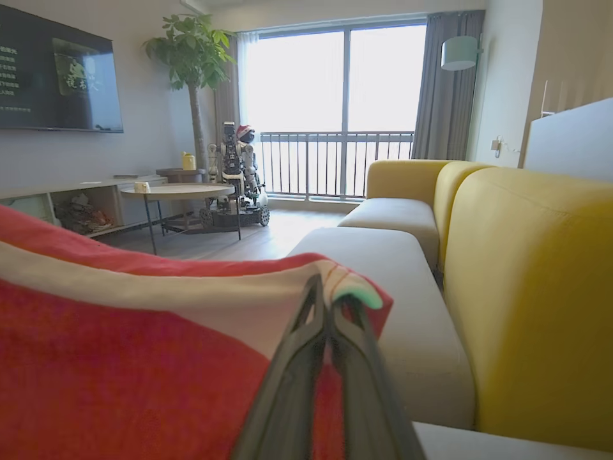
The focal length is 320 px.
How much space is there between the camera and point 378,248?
1.260m

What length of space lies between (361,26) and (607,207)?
406.0 centimetres

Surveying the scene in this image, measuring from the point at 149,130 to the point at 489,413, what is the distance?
11.666 ft

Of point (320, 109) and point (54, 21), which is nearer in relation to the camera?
point (54, 21)

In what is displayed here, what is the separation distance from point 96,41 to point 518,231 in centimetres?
323.5

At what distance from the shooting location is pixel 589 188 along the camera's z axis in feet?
1.598

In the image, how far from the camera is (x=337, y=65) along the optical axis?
12.919ft

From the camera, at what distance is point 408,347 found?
61.8 centimetres

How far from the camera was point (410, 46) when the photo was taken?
360.2 cm

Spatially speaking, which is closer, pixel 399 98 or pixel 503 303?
pixel 503 303

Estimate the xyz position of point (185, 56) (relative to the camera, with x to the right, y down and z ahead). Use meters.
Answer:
(-1.200, -1.722, 3.319)

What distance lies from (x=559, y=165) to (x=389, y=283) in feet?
2.643

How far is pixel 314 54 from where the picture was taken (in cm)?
400.4

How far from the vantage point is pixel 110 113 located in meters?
2.763

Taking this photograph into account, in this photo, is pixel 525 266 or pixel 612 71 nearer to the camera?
pixel 525 266

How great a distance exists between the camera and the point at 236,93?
4.111 meters

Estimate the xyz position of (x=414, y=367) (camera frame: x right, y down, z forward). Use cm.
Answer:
(21.1, 26.9, 58.4)

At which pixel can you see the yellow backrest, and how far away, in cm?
(587,287), 41.7 cm
